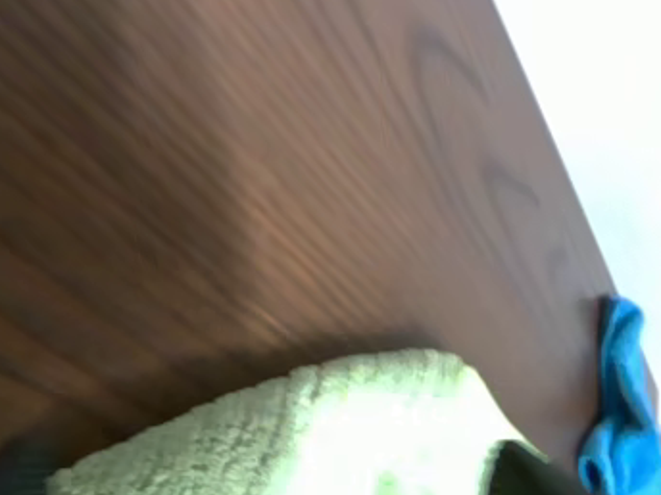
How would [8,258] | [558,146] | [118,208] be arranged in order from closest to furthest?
[8,258] < [118,208] < [558,146]

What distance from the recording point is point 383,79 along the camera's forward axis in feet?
0.874

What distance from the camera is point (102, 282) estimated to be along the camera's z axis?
14.2 centimetres

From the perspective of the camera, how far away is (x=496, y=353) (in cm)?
37.1

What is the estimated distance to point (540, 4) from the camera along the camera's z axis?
418 mm

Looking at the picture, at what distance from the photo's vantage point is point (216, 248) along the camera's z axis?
17.6cm

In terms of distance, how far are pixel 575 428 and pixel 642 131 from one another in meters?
0.240

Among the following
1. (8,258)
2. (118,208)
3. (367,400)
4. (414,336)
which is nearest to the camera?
(8,258)

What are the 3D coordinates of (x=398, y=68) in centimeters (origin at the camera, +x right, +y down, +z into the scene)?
(2.9, -7.9, 27.9)

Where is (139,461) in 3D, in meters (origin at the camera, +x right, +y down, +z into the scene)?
(-0.042, 0.047, 0.133)

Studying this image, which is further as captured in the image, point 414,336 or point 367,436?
point 414,336

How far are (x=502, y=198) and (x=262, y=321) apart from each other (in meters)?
0.238

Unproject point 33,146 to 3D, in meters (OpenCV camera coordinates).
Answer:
(-0.064, -0.022, 0.128)

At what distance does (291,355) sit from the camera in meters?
0.203

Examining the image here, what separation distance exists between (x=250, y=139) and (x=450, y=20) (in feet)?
0.609

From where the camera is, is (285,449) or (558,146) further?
(558,146)

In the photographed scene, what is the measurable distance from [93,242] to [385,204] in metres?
0.145

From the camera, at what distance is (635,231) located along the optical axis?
634mm

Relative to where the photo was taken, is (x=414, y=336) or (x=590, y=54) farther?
(x=590, y=54)

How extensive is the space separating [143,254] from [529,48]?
1.241 ft

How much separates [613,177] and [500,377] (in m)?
0.280

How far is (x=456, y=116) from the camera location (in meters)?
0.331

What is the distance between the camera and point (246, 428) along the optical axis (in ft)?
0.505
